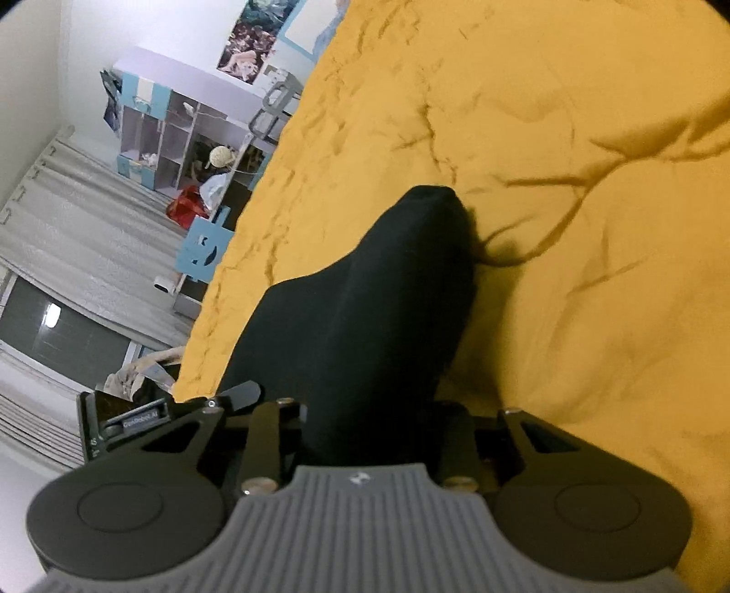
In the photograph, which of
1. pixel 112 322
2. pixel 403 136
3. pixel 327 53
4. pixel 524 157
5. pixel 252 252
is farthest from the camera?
pixel 112 322

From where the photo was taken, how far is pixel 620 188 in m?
0.103

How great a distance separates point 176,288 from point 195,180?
4.033 ft

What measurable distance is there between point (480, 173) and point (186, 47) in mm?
2419

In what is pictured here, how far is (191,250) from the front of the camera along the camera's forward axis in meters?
1.890

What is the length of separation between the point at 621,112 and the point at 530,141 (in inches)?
2.43

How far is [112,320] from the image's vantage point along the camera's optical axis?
215.5 centimetres

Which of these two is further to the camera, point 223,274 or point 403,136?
point 223,274

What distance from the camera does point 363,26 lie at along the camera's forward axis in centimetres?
88.2

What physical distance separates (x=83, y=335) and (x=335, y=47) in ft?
8.821

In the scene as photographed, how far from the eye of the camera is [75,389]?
6.383 feet

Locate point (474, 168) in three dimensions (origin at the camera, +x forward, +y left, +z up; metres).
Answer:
(0.200, -0.073, 0.089)

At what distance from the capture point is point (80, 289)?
6.658 feet

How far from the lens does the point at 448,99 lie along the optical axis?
0.927 ft

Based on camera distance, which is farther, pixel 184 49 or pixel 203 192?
pixel 203 192

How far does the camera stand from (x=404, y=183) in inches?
11.27

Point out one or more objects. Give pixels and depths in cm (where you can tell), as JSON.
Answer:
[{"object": "dark window", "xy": [64, 328]}, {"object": "cubby shelf", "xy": [172, 132], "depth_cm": 202.7}]

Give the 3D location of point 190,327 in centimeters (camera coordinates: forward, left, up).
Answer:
(251.4, 137.2, -16.8)
